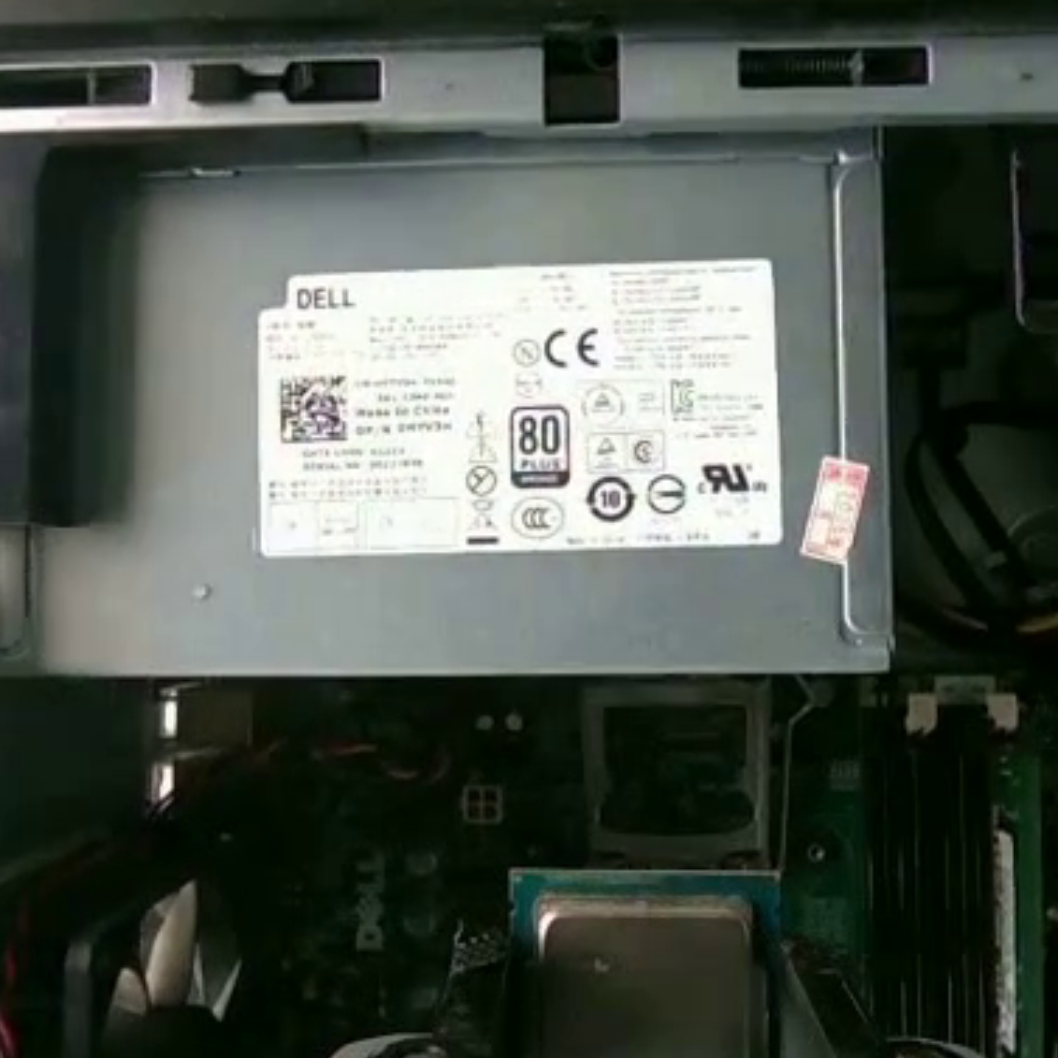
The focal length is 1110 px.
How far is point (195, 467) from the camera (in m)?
0.17
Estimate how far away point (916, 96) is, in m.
0.16
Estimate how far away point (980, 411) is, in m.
0.32
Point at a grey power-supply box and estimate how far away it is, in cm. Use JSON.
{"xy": [450, 408], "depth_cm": 16.7}
